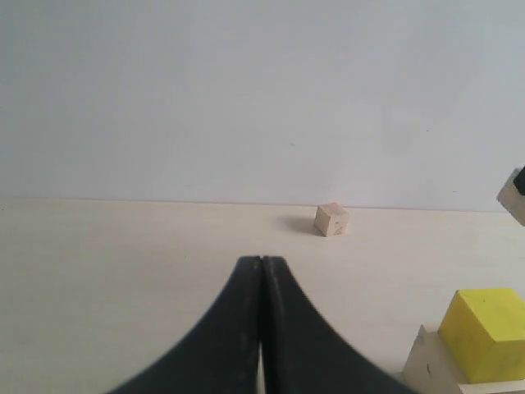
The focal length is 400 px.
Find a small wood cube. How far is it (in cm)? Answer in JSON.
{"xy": [330, 222], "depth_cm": 67.1}
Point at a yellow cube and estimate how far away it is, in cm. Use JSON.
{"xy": [481, 328], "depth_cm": 35.5}
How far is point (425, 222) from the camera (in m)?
0.754
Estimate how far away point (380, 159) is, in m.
0.732
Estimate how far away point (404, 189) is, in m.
0.772
